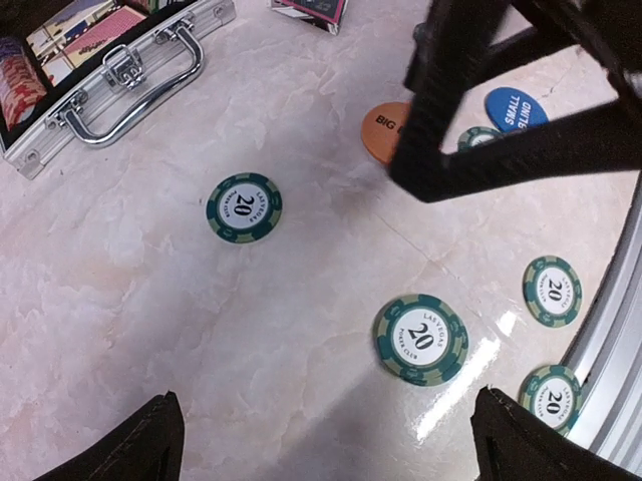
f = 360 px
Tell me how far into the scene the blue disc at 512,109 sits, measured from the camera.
0.205 m
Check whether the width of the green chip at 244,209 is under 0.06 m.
yep
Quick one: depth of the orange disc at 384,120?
0.198 m
